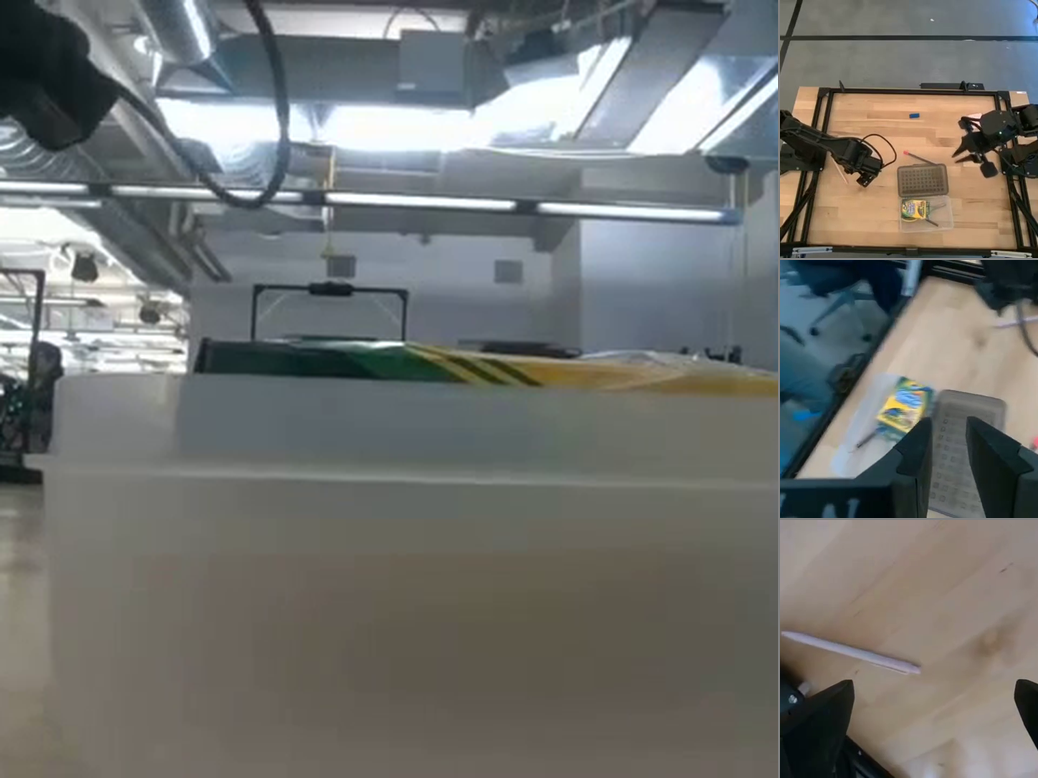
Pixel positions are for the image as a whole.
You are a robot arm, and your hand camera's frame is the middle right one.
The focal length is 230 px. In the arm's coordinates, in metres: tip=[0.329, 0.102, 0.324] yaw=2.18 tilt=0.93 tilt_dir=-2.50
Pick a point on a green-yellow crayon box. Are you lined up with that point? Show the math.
Green-yellow crayon box: pixel (902, 406)
Spot straight below the gripper: (943, 506)
Gap right in the image: about -0.072 m
Gap up in the image: about 0.161 m
Image right, in the arm's axes = (cos(yaw), sin(yaw)) = (cos(2.18), sin(2.18)) = (-0.572, 0.820)
Image up, in the arm's axes = (-sin(yaw), cos(yaw)) = (-0.820, -0.572)
Move = gap right * image right + gap up * image up = -0.072 * (-0.572, 0.820) + 0.161 * (-0.820, -0.572) = (-0.091, -0.151) m
Target = tip + move = (0.329, 0.102) + (-0.091, -0.151) = (0.238, -0.049) m
Length of the move = sqrt((-0.091)^2 + (-0.151)^2) = 0.176 m
Lined up (within 0.02 m)? 0.176 >= 0.02, so no
